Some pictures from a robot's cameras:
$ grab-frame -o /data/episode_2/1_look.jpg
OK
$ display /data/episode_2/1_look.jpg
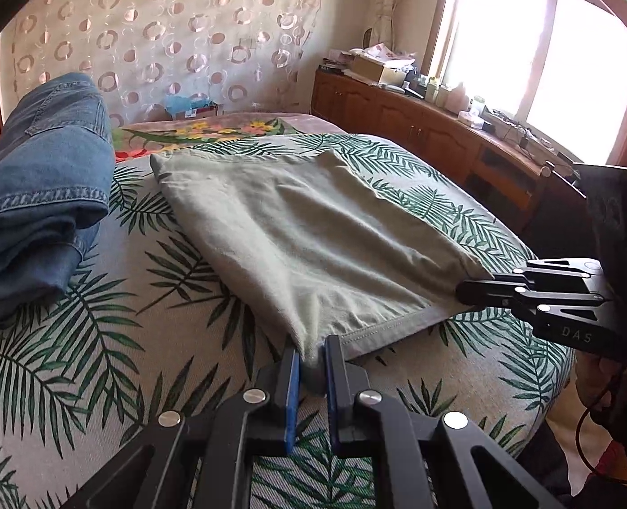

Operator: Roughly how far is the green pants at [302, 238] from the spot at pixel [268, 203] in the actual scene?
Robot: 0.053 m.
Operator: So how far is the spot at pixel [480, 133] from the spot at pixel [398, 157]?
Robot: 1.032 m.
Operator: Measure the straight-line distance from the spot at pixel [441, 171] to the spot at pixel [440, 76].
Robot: 0.869 m.
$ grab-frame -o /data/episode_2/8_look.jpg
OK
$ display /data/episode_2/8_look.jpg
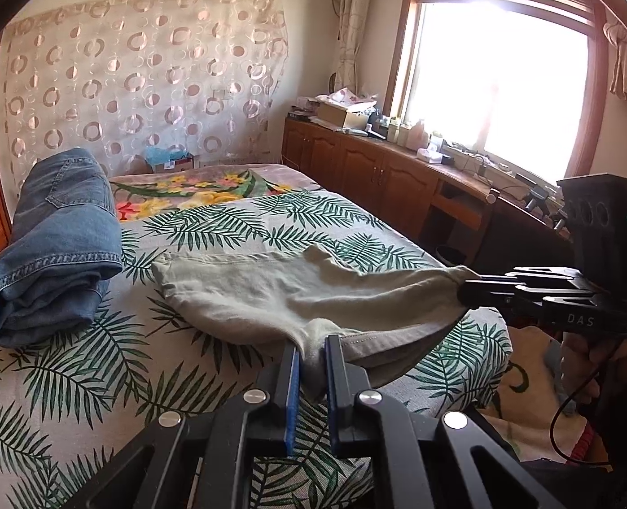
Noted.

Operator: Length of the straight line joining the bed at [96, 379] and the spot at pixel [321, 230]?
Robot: 0.377 m.
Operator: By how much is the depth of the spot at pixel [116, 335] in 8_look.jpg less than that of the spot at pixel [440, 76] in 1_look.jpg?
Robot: 1.295 m.
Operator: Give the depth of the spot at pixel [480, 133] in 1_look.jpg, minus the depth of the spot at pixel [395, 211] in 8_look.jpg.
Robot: -0.487 m.
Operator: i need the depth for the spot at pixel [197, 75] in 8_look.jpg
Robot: 1.556 m.
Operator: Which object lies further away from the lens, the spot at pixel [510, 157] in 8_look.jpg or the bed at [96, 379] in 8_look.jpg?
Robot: The spot at pixel [510, 157] in 8_look.jpg.
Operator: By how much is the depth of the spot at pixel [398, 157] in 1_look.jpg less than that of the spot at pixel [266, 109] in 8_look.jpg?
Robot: 1.571 m.
